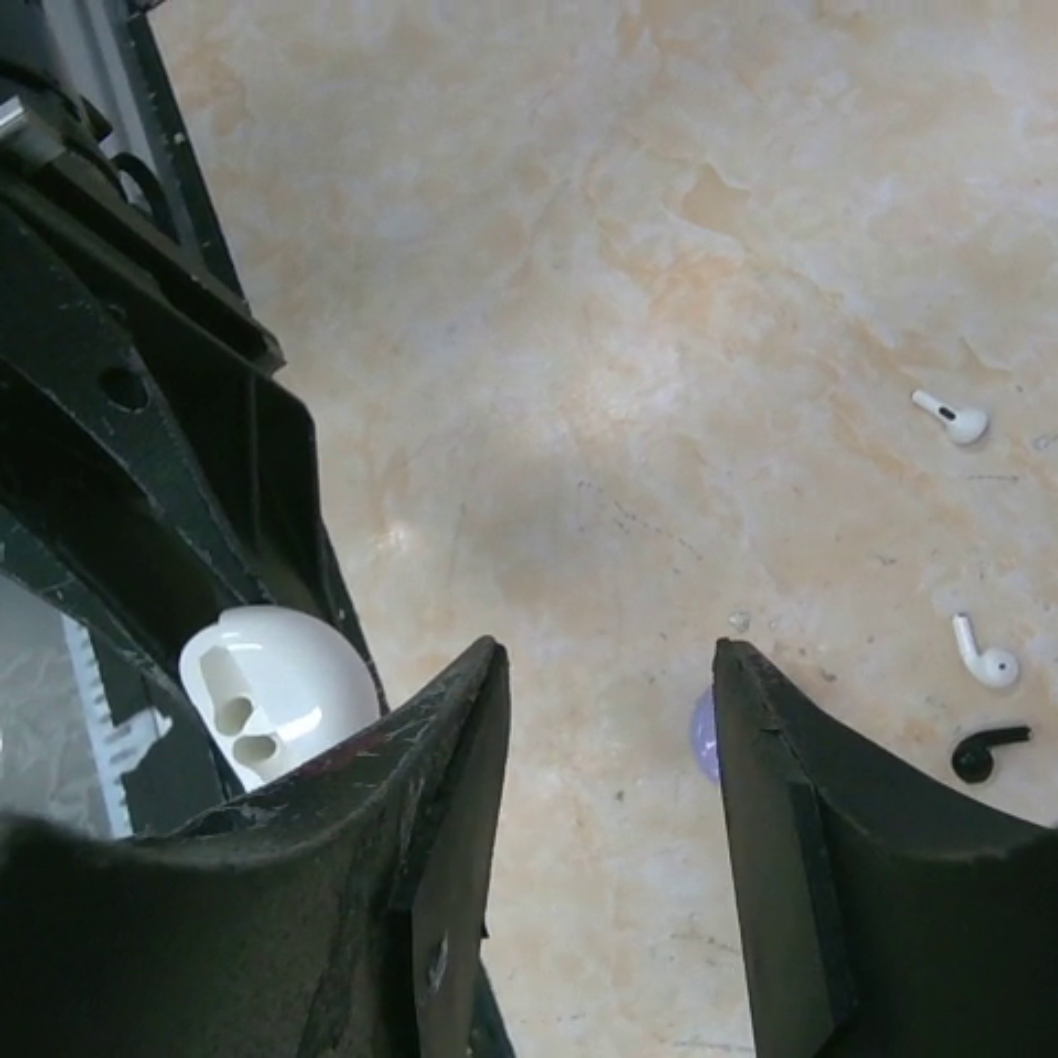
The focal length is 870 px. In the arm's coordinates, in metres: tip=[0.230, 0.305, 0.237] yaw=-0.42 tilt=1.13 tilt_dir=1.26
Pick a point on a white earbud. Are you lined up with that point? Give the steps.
White earbud: pixel (995, 666)
Going straight down, the gripper lands at: (745, 710)
Error right in the image ≈ 0.097 m
Error up in the image ≈ 0.015 m
Image right, in the arm's axes = (cos(yaw), sin(yaw)) = (cos(-0.42), sin(-0.42)) = (0.913, -0.408)
Image up, in the arm's axes = (-sin(yaw), cos(yaw)) = (0.408, 0.913)
Move = error right · image right + error up · image up = 0.097 · (0.913, -0.408) + 0.015 · (0.408, 0.913) = (0.095, -0.026) m
Goal = tip + move = (0.230, 0.305) + (0.095, -0.026) = (0.325, 0.279) m
Length of the move = √(0.095² + (-0.026)²) = 0.098 m
Lined up (within 0.02 m)? 0.098 ≥ 0.02, so no
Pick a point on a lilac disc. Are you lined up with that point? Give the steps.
Lilac disc: pixel (695, 728)
Going straight down, the gripper lands at: (745, 710)
Error right in the image ≈ -0.020 m
Error up in the image ≈ -0.008 m
Image right, in the arm's axes = (cos(yaw), sin(yaw)) = (cos(-0.42), sin(-0.42)) = (0.913, -0.408)
Image up, in the arm's axes = (-sin(yaw), cos(yaw)) = (0.408, 0.913)
Move = error right · image right + error up · image up = -0.020 · (0.913, -0.408) + (-0.008) · (0.408, 0.913) = (-0.022, 0.001) m
Goal = tip + move = (0.230, 0.305) + (-0.022, 0.001) = (0.208, 0.306) m
Length of the move = √((-0.022)² + 0.001²) = 0.022 m
Lined up (within 0.02 m)? 0.022 ≥ 0.02, so no
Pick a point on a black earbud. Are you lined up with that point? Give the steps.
Black earbud: pixel (975, 761)
Going straight down, the gripper lands at: (745, 710)
Error right in the image ≈ 0.088 m
Error up in the image ≈ -0.021 m
Image right, in the arm's axes = (cos(yaw), sin(yaw)) = (cos(-0.42), sin(-0.42)) = (0.913, -0.408)
Image up, in the arm's axes = (-sin(yaw), cos(yaw)) = (0.408, 0.913)
Move = error right · image right + error up · image up = 0.088 · (0.913, -0.408) + (-0.021) · (0.408, 0.913) = (0.072, -0.055) m
Goal = tip + move = (0.230, 0.305) + (0.072, -0.055) = (0.302, 0.250) m
Length of the move = √(0.072² + (-0.055)²) = 0.091 m
Lined up (within 0.02 m)? 0.091 ≥ 0.02, so no
